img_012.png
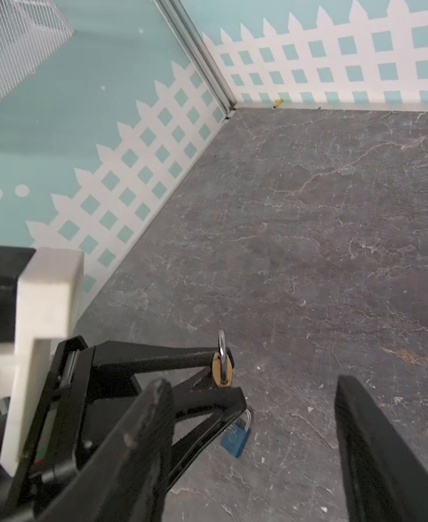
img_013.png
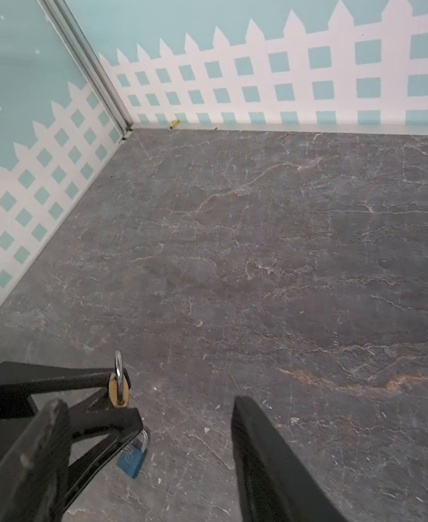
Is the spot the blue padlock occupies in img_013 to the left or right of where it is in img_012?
left
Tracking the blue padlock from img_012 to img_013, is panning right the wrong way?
yes
